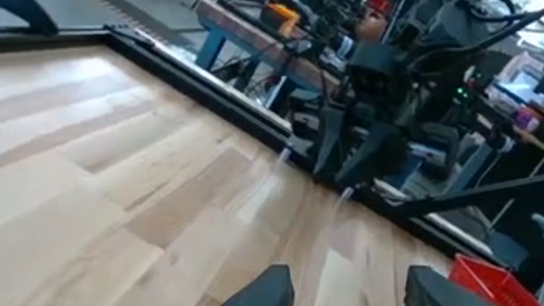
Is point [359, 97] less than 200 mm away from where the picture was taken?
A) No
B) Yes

A

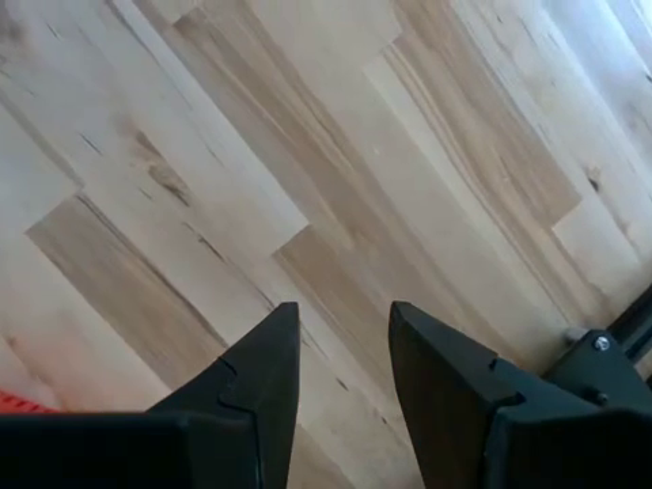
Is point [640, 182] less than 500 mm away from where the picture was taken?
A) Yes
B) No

A

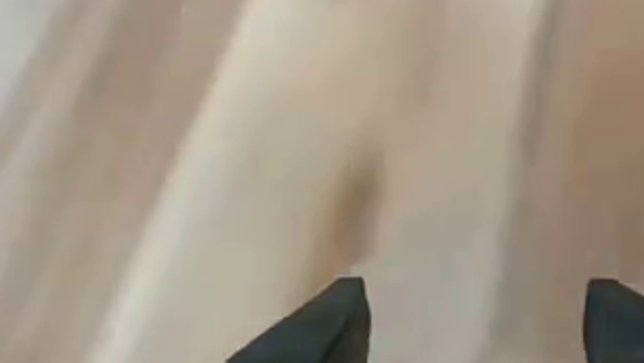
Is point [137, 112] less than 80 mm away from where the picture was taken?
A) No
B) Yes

A

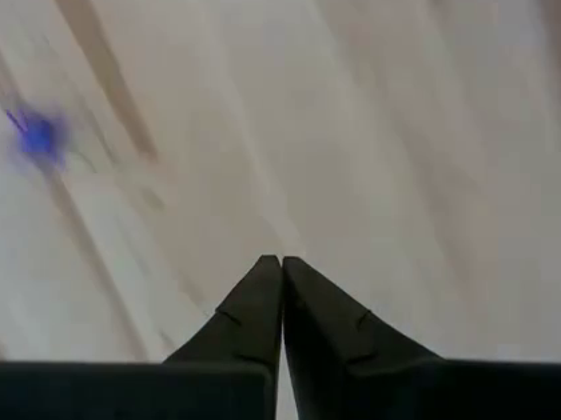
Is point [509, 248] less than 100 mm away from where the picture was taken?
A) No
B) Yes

A

